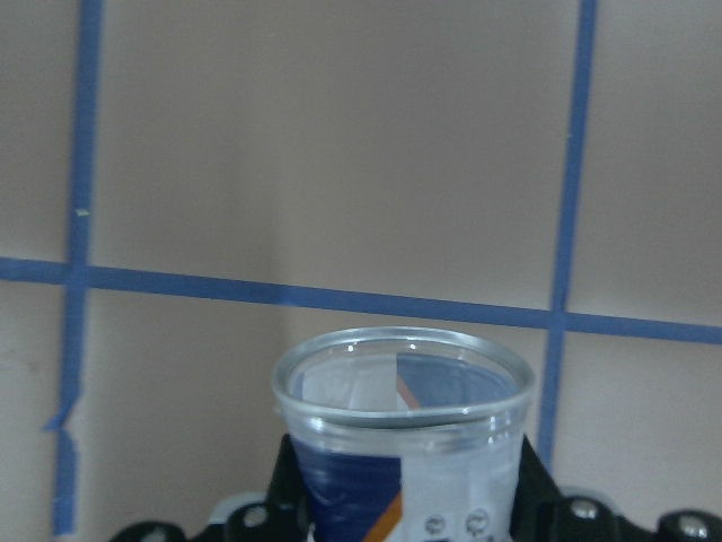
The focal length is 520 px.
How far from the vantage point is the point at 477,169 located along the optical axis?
25.9cm

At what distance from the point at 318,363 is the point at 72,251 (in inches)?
4.92

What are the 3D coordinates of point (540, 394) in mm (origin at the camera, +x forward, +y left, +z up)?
(270, -90, -66)

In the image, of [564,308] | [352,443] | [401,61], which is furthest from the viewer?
[564,308]

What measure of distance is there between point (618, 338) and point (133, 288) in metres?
0.243

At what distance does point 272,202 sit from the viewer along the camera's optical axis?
0.242 metres

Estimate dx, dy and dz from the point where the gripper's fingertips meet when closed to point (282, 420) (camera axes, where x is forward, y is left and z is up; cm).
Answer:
(8.8, 5.1, -1.3)

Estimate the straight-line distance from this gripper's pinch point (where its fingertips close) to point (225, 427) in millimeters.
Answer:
115

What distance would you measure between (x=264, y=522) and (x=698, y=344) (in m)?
0.269

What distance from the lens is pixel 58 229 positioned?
22.7cm

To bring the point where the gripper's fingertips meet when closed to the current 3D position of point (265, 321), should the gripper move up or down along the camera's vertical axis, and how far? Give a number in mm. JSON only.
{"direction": "up", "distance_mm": 35}

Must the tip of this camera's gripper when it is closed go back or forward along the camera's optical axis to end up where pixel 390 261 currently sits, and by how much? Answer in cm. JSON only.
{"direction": "forward", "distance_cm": 9.4}

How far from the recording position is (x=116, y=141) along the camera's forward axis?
229 mm

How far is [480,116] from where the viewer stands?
0.258 meters

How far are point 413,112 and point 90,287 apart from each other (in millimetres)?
168

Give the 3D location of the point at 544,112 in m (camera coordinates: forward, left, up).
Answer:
(0.263, -0.089, 0.078)

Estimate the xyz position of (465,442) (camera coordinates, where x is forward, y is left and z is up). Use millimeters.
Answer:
(135, -25, -45)

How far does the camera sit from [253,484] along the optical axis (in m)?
0.247

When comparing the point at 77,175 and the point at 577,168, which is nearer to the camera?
the point at 77,175

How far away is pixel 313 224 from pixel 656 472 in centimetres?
23.0

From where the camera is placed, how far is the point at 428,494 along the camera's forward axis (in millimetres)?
134

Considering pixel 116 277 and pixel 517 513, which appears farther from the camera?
pixel 116 277

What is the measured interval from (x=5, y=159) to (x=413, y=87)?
0.184m

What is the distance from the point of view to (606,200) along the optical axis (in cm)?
27.1

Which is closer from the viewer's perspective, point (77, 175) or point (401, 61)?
point (77, 175)

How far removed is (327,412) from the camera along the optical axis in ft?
0.440

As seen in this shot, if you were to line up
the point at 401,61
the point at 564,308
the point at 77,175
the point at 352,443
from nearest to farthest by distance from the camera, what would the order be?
1. the point at 352,443
2. the point at 77,175
3. the point at 401,61
4. the point at 564,308
